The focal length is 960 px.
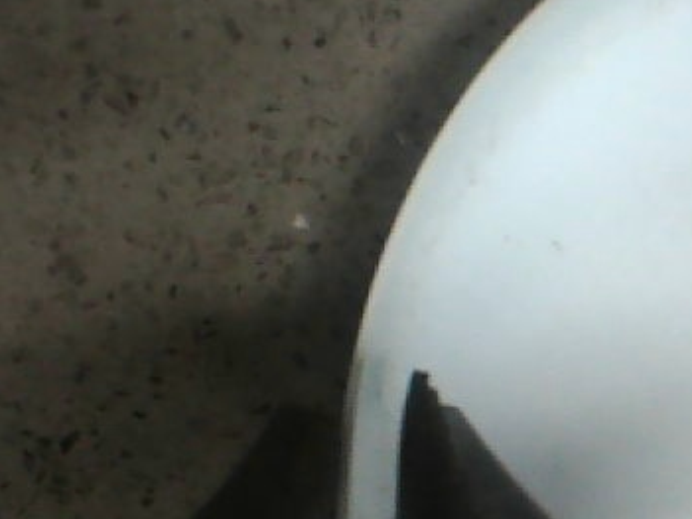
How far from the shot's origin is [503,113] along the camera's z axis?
0.14m

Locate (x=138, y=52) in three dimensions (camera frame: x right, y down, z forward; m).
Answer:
(-0.029, -0.029, 0.136)

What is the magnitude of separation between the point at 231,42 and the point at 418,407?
0.191ft

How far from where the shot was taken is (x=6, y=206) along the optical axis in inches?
5.14

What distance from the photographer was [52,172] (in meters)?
0.13

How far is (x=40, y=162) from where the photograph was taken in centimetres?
13.2

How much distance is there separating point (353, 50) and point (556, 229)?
41 millimetres

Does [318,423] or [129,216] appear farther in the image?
[129,216]

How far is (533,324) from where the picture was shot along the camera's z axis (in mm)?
148

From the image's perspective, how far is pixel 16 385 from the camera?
0.13m

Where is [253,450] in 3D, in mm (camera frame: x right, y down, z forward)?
(-10, 21, 109)

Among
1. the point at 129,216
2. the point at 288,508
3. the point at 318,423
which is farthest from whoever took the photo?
the point at 129,216

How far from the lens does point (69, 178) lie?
133 millimetres

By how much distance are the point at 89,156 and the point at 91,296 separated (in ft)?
0.06

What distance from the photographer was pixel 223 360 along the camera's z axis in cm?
13.7

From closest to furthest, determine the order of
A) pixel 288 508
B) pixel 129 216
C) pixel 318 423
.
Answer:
pixel 288 508, pixel 318 423, pixel 129 216

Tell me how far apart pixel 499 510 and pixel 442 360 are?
0.165 feet

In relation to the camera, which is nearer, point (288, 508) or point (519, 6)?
point (288, 508)

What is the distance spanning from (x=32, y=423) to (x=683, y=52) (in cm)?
11.1

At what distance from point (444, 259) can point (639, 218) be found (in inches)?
1.36

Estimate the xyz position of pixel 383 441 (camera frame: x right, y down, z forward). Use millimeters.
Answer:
(5, 26, 140)

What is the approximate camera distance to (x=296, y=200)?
141 mm

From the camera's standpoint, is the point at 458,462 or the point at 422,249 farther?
the point at 422,249
